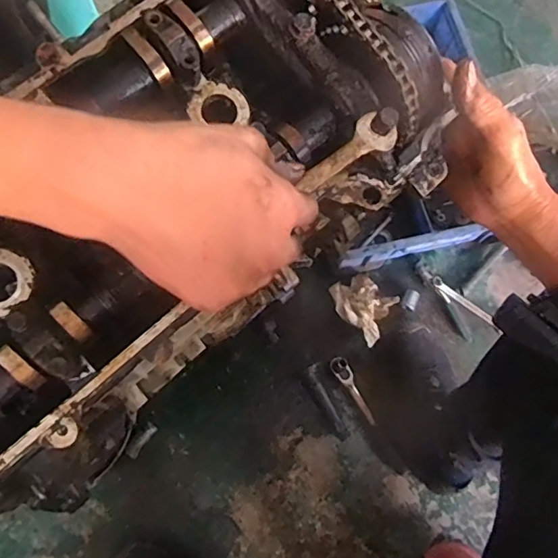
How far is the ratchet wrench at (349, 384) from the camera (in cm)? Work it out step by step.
Edges: (335, 357), (372, 425)
Physical size across the line of sight ≈ 12.0 cm
Apparent size = √((372 - 335)² + (425 - 357)²) = 77 px
Focal length ≈ 530 px
Depth = focal length · physical size / apparent size = 530 · 12.0 / 77 = 82.6 cm
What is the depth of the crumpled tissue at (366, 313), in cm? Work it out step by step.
Edges: (330, 286), (379, 338)
Physical size across the line of sight ≈ 11.4 cm
Apparent size = √((379 - 330)² + (338 - 286)²) = 71 px
Depth = focal length · physical size / apparent size = 530 · 11.4 / 71 = 85.1 cm
